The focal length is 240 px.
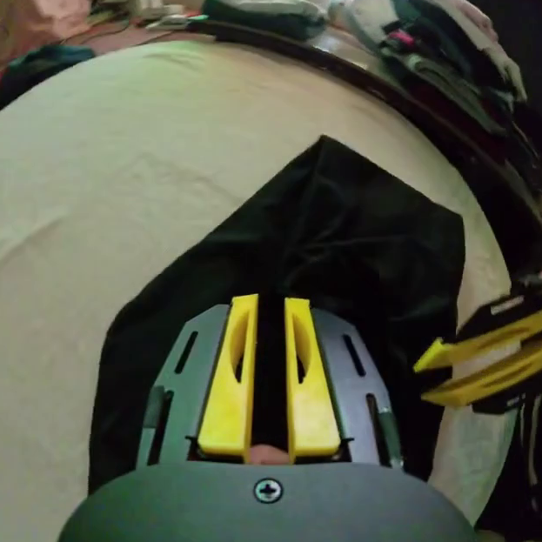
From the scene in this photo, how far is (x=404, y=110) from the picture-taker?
53.0 centimetres

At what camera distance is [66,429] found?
0.127 m

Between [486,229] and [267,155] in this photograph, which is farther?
[486,229]

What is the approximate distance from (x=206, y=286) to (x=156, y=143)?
0.714 ft

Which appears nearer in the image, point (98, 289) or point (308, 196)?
point (98, 289)

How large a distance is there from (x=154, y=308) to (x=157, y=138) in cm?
23.7

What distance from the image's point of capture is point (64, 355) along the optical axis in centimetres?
15.3

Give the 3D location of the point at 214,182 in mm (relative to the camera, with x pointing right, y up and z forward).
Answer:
(-63, 101, 265)

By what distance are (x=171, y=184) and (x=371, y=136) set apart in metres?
0.378

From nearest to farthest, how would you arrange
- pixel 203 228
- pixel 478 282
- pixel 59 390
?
pixel 59 390 < pixel 203 228 < pixel 478 282

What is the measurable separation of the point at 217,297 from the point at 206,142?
0.219m

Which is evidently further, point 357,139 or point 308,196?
point 357,139

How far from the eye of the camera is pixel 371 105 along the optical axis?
49.9 centimetres

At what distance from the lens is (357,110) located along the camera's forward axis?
458 mm

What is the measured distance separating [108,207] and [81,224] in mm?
33

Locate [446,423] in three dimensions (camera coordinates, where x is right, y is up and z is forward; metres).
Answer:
(0.210, -0.172, 0.206)

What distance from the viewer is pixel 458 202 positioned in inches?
16.65

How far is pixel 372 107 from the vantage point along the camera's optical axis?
19.47 inches

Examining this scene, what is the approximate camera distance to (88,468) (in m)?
0.118

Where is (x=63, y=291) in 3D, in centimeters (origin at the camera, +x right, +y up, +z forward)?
(-18.7, -1.3, 17.5)

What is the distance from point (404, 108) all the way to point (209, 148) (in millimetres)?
568

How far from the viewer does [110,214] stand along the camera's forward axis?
0.218 metres

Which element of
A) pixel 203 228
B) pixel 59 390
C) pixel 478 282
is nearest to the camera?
pixel 59 390
